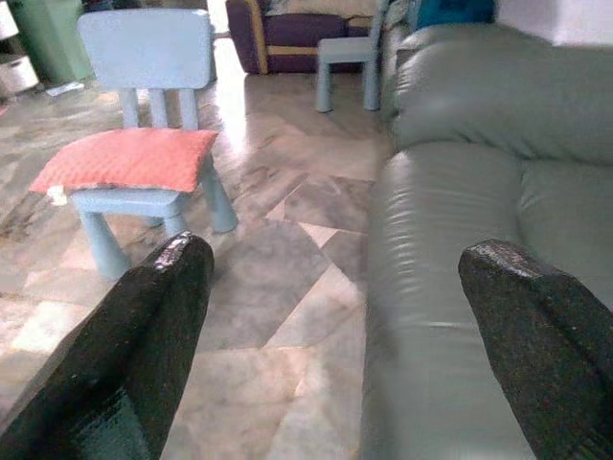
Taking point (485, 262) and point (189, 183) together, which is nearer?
point (485, 262)

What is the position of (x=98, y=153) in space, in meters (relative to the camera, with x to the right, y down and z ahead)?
(-0.506, -0.174, 0.944)

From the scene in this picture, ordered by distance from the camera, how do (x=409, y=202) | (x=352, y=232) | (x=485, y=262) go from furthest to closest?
(x=352, y=232) → (x=409, y=202) → (x=485, y=262)

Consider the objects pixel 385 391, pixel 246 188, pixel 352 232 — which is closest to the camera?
pixel 385 391

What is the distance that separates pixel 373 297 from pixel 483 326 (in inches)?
16.88

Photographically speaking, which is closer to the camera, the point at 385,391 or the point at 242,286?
the point at 385,391

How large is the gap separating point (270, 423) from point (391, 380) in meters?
0.463

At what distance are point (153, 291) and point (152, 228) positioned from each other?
1284mm

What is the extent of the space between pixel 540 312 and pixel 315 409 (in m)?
0.800

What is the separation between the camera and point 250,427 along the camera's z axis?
0.766 metres

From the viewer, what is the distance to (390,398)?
0.392 meters

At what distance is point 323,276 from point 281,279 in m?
0.114

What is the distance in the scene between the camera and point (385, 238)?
1.864 feet

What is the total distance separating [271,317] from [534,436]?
0.910 meters

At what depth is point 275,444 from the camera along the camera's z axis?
2.438ft

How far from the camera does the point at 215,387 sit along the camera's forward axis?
831mm

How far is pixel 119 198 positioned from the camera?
897 mm

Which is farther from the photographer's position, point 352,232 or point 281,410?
point 352,232

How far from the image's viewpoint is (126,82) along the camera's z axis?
101.6 cm

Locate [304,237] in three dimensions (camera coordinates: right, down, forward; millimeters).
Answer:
(-10, 35, 1186)

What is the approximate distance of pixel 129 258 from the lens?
1158 millimetres

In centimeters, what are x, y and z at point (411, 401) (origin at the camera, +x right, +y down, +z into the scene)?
(9.9, 16.7, 37.2)

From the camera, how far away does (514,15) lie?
2.764 feet
